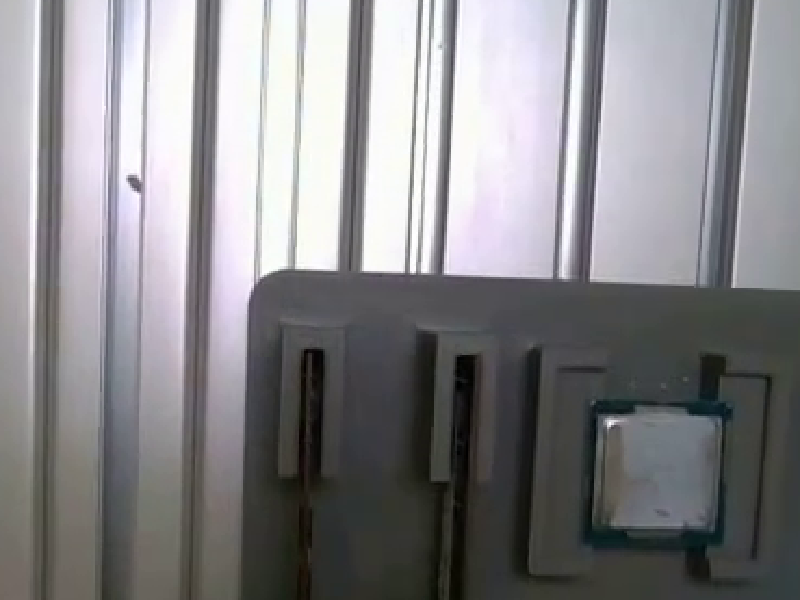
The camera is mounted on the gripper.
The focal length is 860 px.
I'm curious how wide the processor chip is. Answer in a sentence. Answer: The width of the processor chip is 0.034 m.
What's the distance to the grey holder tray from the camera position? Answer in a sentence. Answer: The camera sees the grey holder tray at a depth of 0.223 m.
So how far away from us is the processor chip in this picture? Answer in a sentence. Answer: The distance from the camera to the processor chip is 0.214 m.
